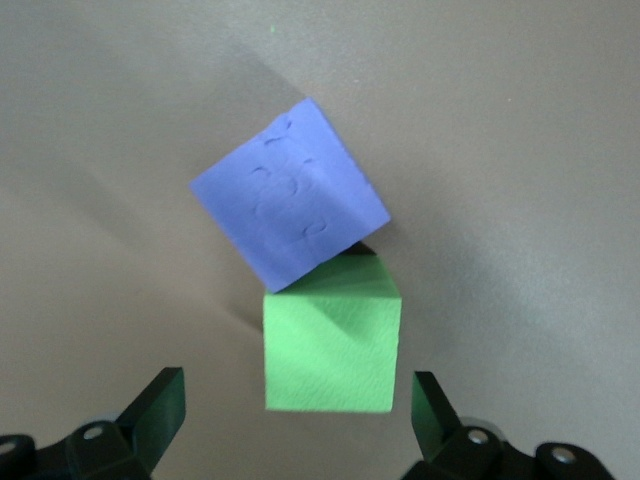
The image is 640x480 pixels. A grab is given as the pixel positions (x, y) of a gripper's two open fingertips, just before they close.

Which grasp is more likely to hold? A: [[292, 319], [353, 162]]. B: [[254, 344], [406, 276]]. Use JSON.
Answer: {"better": "B", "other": "too_narrow"}

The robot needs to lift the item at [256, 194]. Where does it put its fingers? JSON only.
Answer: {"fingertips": [[253, 292], [394, 195]]}

